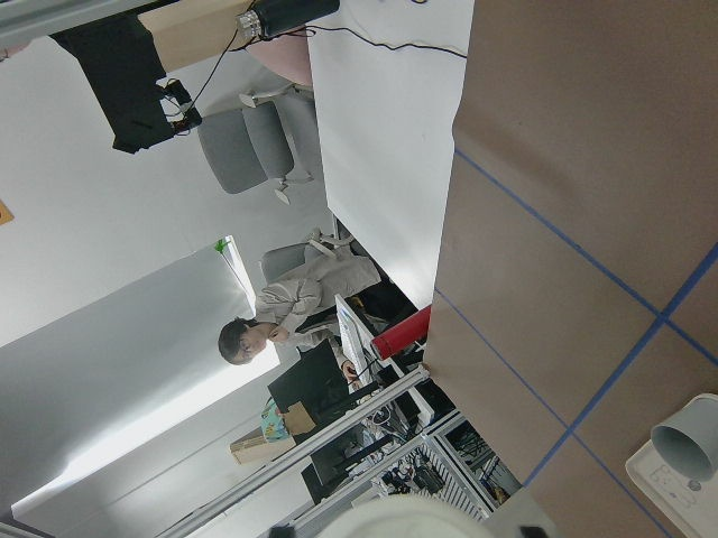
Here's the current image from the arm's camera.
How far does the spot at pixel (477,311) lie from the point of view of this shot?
106.6 cm
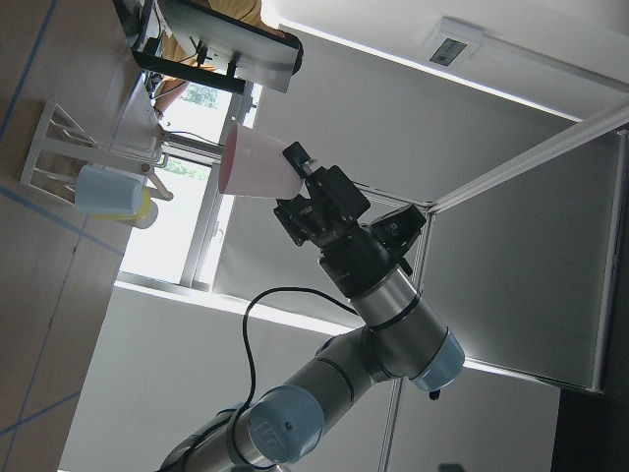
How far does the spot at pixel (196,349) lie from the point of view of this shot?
247.7 cm
